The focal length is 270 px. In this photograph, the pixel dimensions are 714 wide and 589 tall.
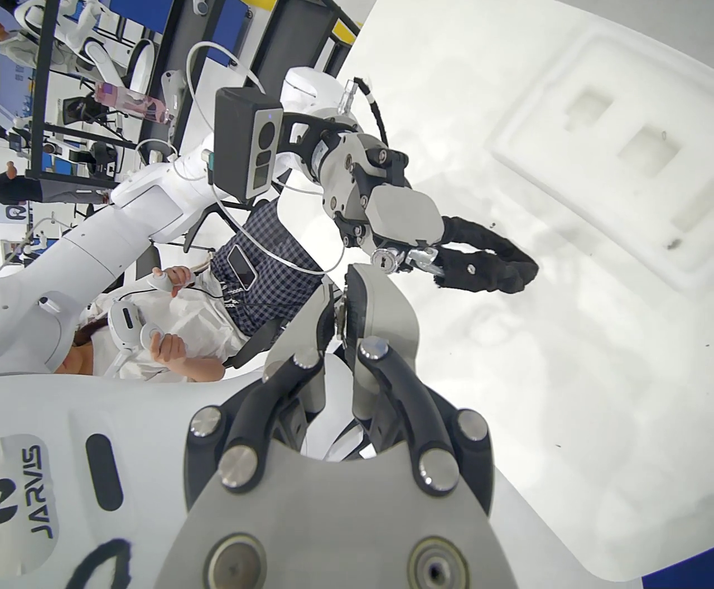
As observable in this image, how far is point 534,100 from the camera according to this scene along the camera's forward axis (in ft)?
1.118

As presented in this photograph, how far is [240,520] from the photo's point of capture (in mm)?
50

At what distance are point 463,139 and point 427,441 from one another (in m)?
0.498

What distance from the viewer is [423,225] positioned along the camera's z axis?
18.5 centimetres

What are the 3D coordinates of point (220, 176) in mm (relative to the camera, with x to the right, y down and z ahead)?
(-95, -79, 192)

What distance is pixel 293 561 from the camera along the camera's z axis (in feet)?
0.149

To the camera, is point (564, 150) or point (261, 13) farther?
point (261, 13)

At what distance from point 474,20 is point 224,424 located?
2.062 ft

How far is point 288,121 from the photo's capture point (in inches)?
8.77

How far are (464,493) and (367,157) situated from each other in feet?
0.678

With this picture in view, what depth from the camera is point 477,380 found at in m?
0.452

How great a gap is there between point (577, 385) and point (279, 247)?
76.8 cm

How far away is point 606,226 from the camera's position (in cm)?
30.9

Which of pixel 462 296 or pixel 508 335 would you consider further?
pixel 462 296

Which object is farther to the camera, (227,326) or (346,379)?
(227,326)

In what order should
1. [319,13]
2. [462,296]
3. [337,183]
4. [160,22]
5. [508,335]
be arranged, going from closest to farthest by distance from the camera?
1. [337,183]
2. [508,335]
3. [462,296]
4. [319,13]
5. [160,22]

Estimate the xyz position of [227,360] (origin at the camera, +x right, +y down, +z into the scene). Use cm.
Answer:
(-42.0, 26.1, 91.3)

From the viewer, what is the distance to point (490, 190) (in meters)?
0.419

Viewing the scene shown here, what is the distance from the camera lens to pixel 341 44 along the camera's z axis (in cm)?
111.1

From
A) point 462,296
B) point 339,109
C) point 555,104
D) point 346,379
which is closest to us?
point 339,109

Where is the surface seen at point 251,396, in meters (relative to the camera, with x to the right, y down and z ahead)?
(-0.027, 0.031, 0.073)

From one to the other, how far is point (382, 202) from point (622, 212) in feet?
1.116

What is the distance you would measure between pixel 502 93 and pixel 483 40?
0.101 meters
